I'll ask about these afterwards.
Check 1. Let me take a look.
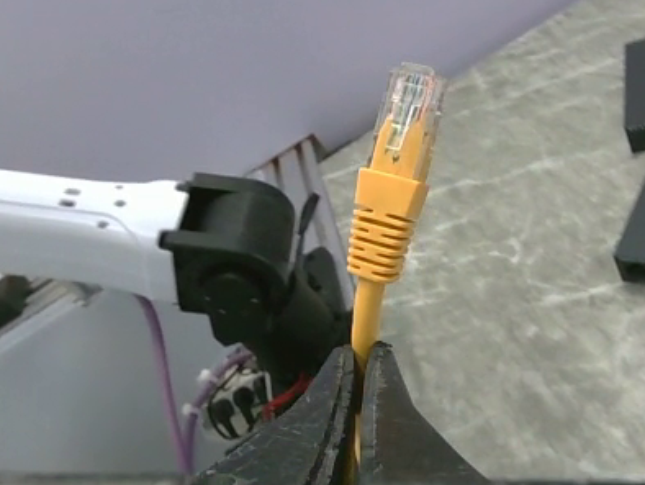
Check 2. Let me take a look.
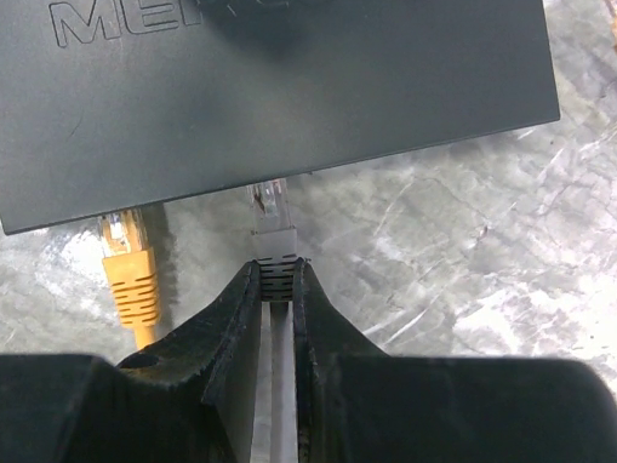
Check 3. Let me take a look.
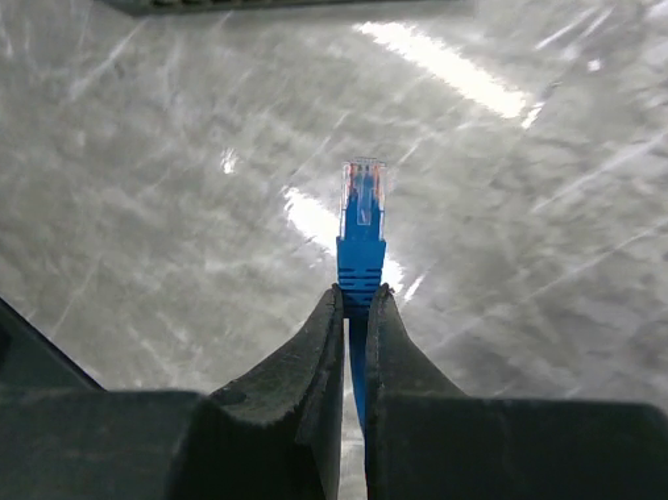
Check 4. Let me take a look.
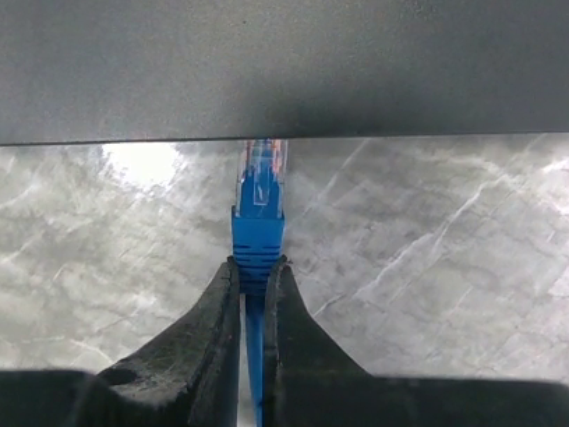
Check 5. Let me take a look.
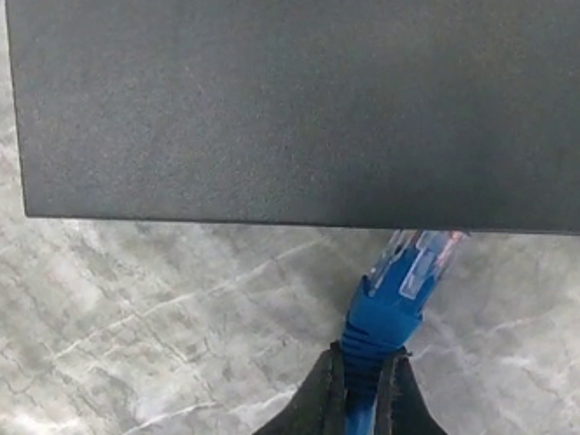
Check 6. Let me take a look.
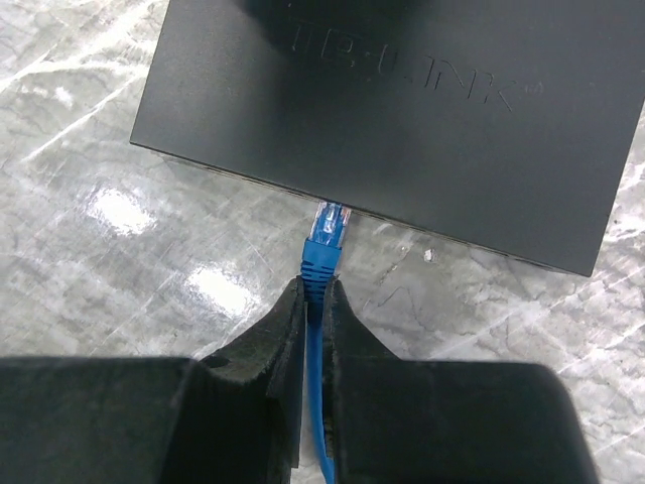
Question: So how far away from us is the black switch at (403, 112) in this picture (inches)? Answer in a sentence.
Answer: It's roughly 5.1 inches from the lens.

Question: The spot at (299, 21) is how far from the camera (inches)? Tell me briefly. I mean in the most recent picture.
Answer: Estimated at 5.2 inches.

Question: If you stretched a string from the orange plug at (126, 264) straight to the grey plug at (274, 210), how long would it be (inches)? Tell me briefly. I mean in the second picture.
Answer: Best guess: 1.8 inches.

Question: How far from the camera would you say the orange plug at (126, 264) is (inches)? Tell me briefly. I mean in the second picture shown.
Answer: Around 5.4 inches.

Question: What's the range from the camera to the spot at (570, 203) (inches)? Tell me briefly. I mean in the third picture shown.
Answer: Looks like 7.7 inches.

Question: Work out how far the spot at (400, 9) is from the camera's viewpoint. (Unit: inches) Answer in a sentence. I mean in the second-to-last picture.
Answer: I'd estimate 4.4 inches.

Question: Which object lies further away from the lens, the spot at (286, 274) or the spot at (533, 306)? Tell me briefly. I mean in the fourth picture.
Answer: The spot at (533, 306), I'd say.

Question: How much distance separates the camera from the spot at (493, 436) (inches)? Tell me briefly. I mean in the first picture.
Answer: Roughly 14.1 inches from the viewpoint.

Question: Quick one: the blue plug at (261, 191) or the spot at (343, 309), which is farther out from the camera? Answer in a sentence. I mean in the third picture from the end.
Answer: The spot at (343, 309) lies farther out.

